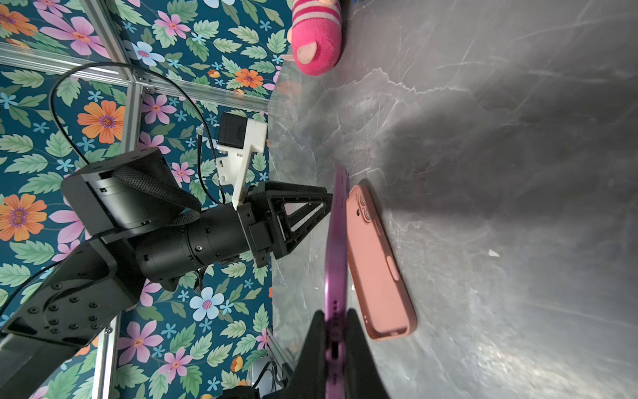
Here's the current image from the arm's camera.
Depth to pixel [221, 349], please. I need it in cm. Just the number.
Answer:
67.2
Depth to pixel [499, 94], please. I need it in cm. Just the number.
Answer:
14.2
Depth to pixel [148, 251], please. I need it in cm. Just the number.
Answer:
21.3
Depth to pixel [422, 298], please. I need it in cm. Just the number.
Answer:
19.1
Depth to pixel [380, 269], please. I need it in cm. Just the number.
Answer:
23.8
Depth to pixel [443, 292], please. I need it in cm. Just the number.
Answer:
17.4
